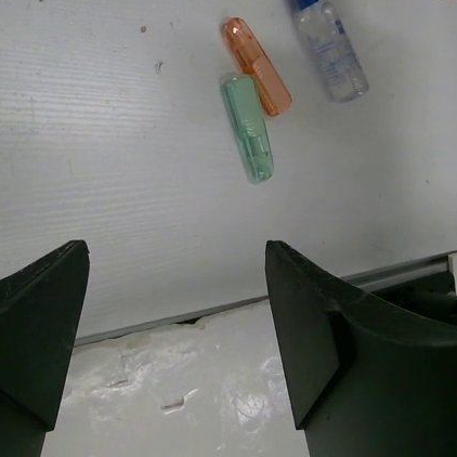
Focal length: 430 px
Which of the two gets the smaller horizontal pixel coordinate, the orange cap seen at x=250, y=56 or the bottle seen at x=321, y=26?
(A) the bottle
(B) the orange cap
B
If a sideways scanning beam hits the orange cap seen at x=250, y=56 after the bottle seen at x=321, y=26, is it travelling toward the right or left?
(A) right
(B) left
B
